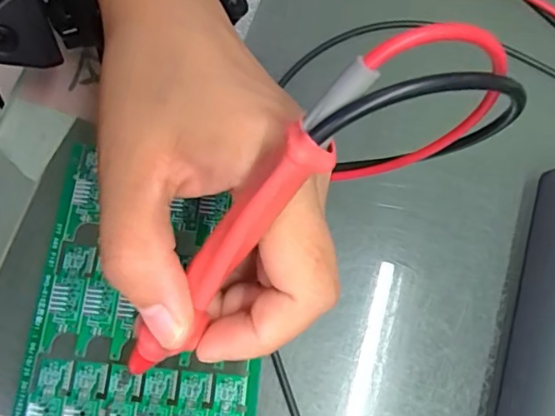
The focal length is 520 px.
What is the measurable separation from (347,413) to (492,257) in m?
0.097

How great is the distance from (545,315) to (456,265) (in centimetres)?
4.1

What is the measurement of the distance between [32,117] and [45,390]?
134 millimetres

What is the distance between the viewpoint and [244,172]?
5.44 inches

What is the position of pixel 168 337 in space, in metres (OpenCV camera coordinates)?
(-0.031, 0.037, 0.147)

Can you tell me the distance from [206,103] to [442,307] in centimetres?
14.6

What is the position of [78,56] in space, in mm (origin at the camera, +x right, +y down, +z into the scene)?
(-102, -77, 264)

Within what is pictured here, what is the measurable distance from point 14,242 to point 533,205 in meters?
0.240

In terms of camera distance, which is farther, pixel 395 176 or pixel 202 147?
pixel 395 176

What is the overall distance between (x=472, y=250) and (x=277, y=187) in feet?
0.494

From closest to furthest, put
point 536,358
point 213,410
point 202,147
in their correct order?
1. point 202,147
2. point 213,410
3. point 536,358

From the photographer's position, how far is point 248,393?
191 mm

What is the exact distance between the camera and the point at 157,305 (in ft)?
0.472

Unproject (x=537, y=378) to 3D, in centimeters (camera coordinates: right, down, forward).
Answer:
(10.6, 7.0, 21.2)

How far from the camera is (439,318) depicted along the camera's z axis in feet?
0.750

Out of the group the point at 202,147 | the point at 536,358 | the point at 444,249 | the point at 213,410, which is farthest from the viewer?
the point at 444,249

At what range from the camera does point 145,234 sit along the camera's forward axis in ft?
0.462

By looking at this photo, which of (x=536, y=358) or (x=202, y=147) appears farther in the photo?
(x=536, y=358)

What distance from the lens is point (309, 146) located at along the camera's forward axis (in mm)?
113

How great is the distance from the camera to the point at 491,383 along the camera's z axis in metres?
0.221

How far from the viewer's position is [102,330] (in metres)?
0.196

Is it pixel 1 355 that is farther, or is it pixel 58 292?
pixel 1 355

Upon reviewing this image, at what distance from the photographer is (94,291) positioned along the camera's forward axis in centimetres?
19.9
